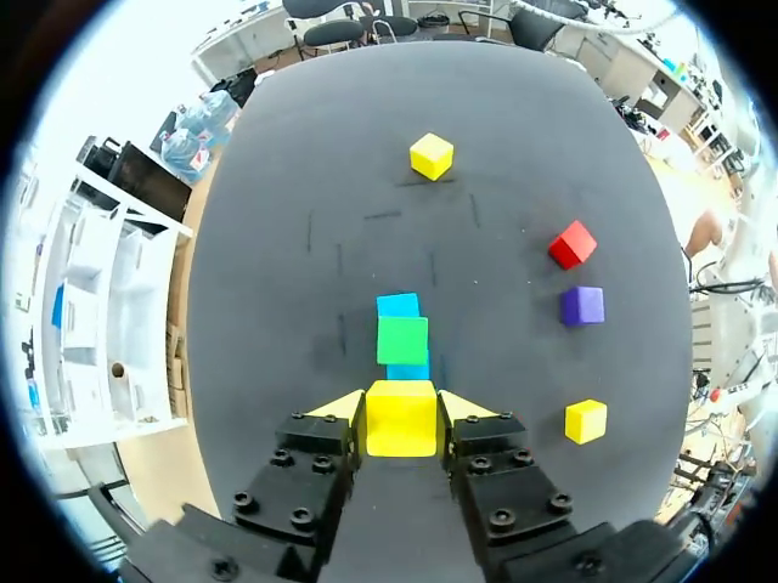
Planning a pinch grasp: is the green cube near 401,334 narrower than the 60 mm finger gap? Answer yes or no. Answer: yes
